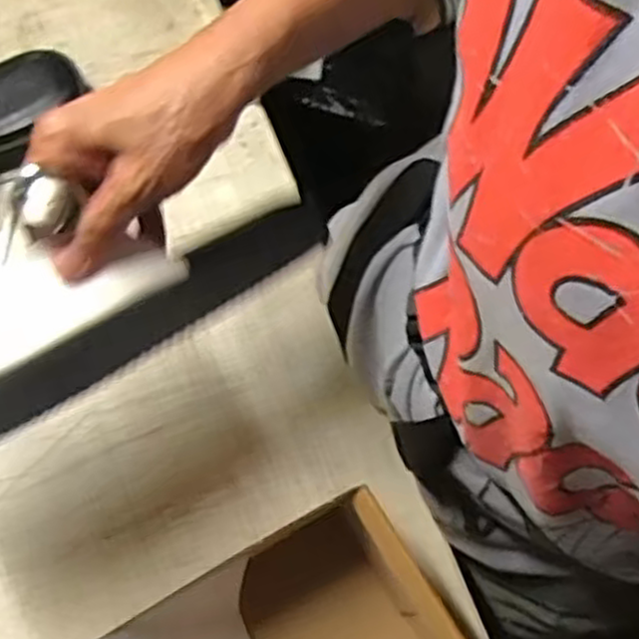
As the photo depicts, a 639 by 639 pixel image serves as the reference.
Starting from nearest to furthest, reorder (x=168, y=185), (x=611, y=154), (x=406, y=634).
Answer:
(x=611, y=154) → (x=168, y=185) → (x=406, y=634)

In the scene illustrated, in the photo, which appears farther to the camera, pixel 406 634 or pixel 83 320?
pixel 406 634

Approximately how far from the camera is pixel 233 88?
0.315m

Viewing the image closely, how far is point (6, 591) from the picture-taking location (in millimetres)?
472

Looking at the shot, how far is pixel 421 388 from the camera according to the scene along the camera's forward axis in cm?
40.2

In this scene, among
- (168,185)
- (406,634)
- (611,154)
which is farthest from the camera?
(406,634)

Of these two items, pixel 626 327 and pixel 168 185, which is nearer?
pixel 626 327

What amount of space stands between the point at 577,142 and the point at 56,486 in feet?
1.361

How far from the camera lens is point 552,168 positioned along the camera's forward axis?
21.8cm

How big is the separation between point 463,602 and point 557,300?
332 millimetres

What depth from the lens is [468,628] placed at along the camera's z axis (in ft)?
1.619

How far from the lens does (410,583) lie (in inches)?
15.83

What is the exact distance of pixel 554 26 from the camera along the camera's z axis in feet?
0.673

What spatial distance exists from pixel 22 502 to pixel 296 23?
0.359 meters

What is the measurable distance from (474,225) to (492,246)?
0.011 meters

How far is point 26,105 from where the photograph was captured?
0.544 meters

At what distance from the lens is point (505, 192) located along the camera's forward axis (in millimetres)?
238

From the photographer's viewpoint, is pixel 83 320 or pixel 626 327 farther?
pixel 83 320

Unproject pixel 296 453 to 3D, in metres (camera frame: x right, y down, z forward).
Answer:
(-0.018, 0.096, 0.522)

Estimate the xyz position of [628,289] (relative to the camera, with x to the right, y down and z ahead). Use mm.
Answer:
(85, -7, 216)

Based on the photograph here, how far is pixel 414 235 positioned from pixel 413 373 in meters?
0.073

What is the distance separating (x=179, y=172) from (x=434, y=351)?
14.1cm

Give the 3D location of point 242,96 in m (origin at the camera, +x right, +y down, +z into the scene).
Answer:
(-0.034, -0.094, 0.321)
